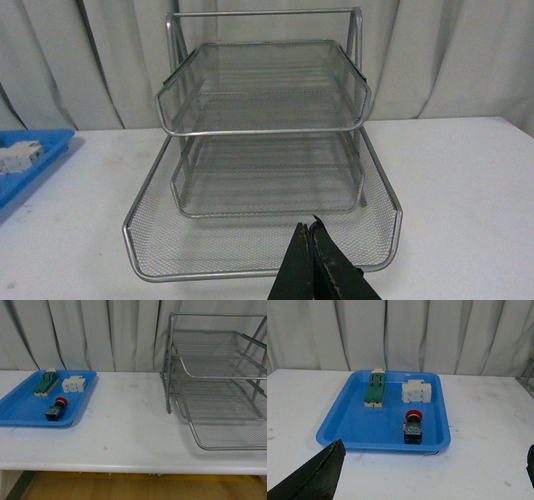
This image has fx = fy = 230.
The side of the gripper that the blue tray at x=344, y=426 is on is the left.
